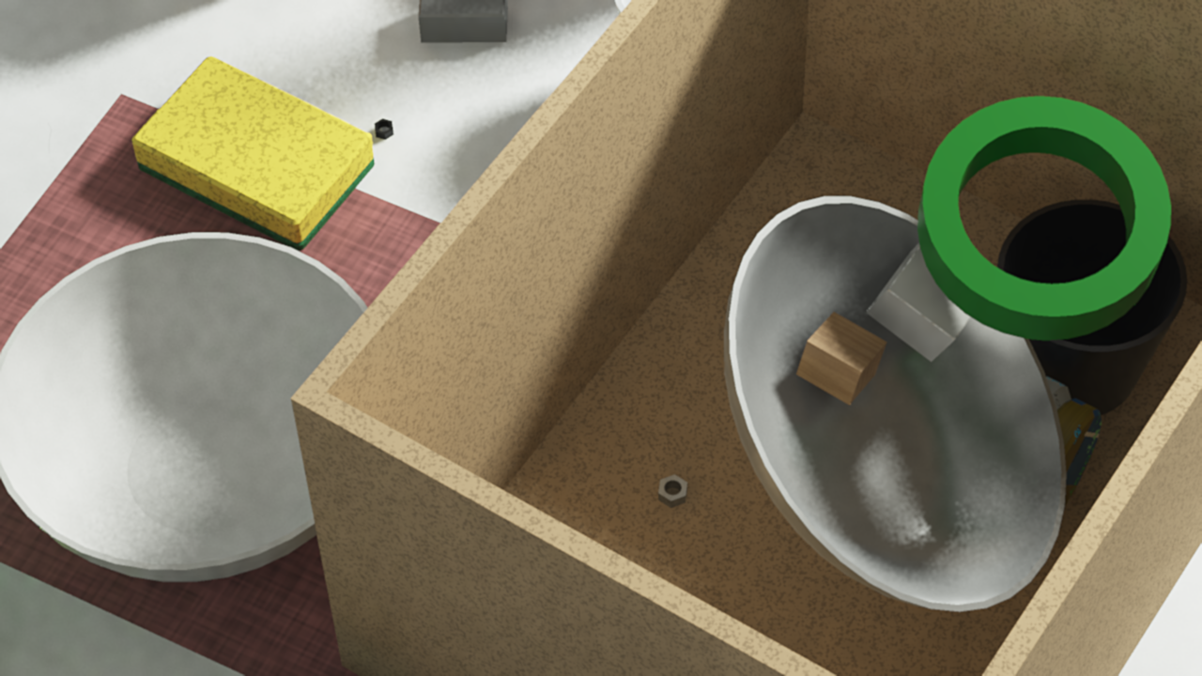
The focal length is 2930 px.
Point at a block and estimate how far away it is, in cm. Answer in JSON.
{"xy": [841, 358], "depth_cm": 125.6}
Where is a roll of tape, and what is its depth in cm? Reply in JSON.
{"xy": [1073, 142], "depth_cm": 127.8}
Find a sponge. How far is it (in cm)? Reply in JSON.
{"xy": [254, 152], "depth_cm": 148.2}
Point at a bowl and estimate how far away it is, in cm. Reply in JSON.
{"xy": [913, 442], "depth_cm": 130.3}
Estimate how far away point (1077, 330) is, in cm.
125.0
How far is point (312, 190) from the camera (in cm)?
146.8
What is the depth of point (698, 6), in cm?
132.1
